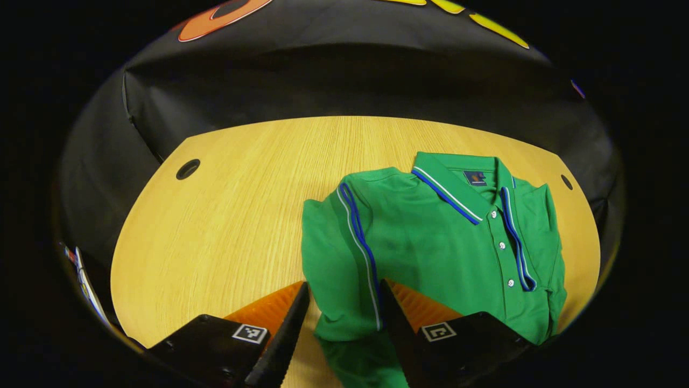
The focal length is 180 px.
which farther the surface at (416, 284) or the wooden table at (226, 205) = wooden table at (226, 205)
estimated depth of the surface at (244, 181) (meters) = 0.19
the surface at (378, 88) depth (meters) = 0.22
